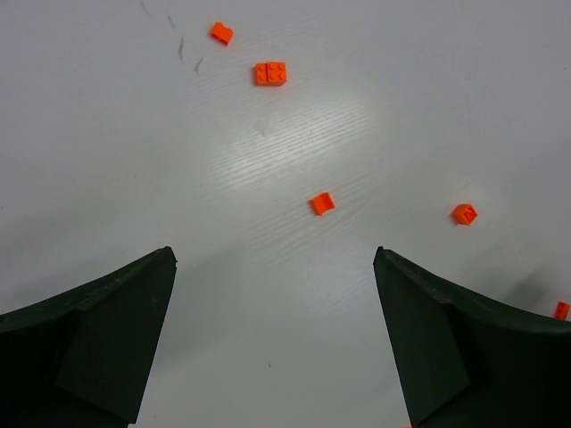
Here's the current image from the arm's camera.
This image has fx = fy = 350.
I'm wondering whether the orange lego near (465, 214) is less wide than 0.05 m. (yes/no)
yes
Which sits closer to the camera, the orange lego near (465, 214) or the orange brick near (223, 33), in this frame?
the orange brick
